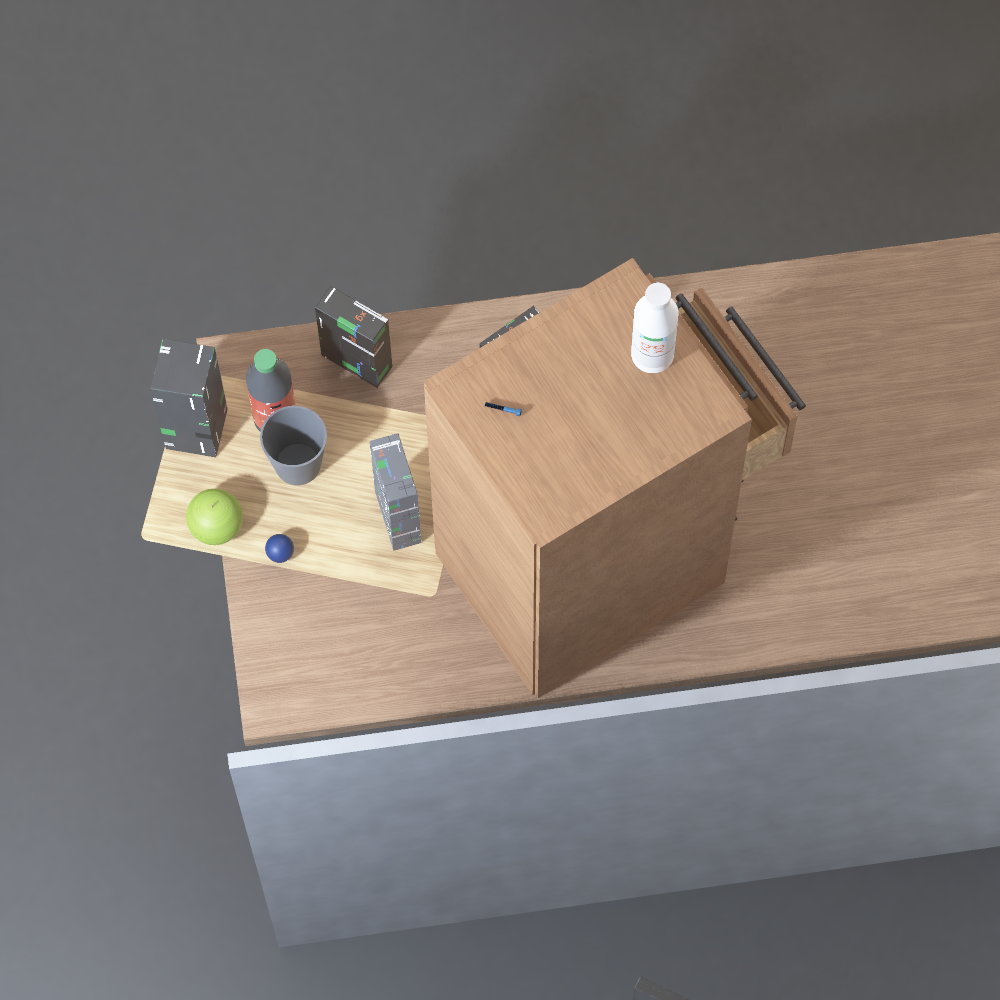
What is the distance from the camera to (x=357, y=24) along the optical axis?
5.520m

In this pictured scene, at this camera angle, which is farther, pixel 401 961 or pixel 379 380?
pixel 401 961

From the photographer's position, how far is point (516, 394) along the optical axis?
397.9 cm

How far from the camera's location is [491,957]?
4923mm

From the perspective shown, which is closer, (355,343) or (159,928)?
(355,343)

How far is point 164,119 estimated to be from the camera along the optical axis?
5.455 m

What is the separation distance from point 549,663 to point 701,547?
0.253 meters

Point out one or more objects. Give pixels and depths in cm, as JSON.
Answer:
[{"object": "box", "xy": [395, 491], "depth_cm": 434.6}]

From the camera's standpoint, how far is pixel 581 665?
442.0 cm

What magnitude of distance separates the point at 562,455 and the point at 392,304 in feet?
4.673

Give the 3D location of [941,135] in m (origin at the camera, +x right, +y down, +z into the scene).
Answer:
(0.730, -0.603, 5.435)

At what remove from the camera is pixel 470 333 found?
4631 mm

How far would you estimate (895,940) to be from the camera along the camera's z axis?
16.172ft

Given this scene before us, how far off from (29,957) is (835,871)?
1.220 m

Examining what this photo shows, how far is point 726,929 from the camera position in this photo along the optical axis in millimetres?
4937

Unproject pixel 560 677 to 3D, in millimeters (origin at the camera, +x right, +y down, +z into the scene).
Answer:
(81, 238, 4410)

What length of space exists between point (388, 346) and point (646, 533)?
60.8cm

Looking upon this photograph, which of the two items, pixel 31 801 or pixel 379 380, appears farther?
pixel 31 801
